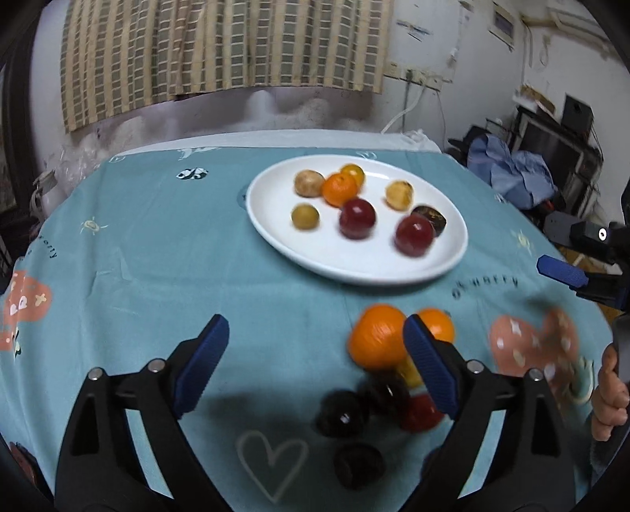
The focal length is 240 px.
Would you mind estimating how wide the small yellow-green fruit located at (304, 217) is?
Approximately 2.9 centimetres.
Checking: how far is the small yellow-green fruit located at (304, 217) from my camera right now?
It's roughly 24.6 centimetres from the lens.
